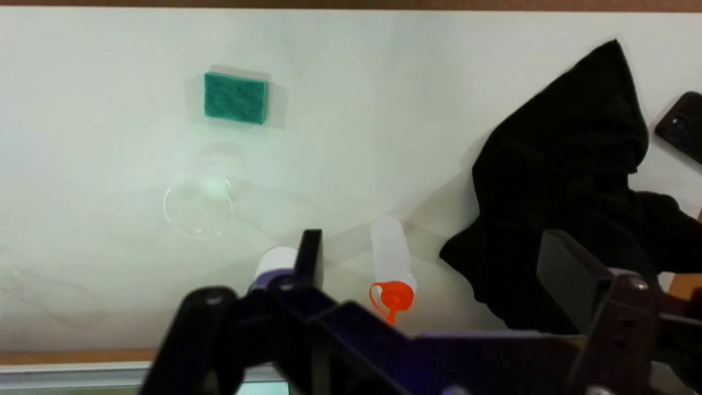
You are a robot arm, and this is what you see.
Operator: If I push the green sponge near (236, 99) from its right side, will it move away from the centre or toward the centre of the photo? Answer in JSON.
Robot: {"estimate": "away from the centre"}
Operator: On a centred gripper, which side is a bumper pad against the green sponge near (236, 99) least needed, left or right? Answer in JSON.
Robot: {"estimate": "right"}
